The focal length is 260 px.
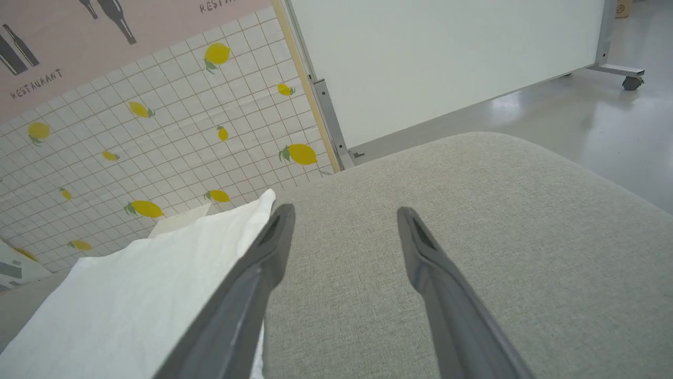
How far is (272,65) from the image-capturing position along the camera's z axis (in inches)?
28.35

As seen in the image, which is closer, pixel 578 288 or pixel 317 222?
pixel 578 288

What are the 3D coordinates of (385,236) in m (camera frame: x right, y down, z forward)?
(0.049, 0.047, 0.258)

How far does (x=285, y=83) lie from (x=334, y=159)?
29.1cm

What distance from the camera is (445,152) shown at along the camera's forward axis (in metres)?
0.364

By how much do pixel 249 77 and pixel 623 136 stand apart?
111.9 cm

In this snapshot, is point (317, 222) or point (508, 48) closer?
point (317, 222)

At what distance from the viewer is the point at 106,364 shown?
21.9 centimetres

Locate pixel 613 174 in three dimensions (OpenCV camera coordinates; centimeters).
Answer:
(73.0, -3.7, 65.2)

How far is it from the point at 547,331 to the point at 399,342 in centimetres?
9.5

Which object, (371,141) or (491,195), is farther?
(371,141)

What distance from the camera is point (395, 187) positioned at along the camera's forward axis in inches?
12.81

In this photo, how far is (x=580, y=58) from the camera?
999mm

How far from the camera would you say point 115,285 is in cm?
32.6

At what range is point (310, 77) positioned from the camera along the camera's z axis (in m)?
0.906

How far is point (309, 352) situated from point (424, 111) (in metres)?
1.035

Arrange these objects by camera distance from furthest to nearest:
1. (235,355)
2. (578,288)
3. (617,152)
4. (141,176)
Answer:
(141,176)
(617,152)
(578,288)
(235,355)

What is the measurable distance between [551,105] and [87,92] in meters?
1.564

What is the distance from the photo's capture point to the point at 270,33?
2.231ft

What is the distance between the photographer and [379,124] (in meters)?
1.054

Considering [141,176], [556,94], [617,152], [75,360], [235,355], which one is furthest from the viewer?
[556,94]

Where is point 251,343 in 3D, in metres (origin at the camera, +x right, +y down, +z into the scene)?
(-0.023, 0.042, 0.069)

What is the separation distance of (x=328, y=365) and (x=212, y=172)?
2.732 feet
